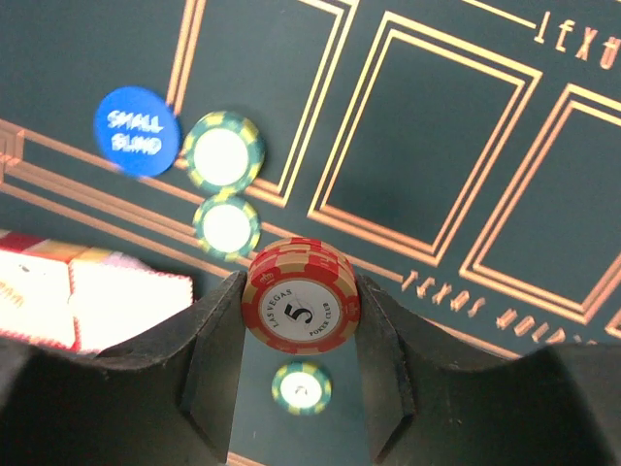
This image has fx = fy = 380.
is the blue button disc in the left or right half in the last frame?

Left

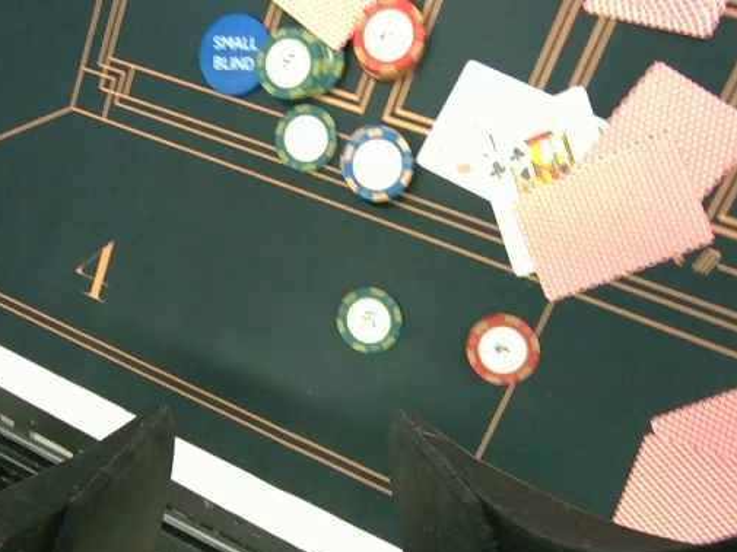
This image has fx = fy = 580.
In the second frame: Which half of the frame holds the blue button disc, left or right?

Left

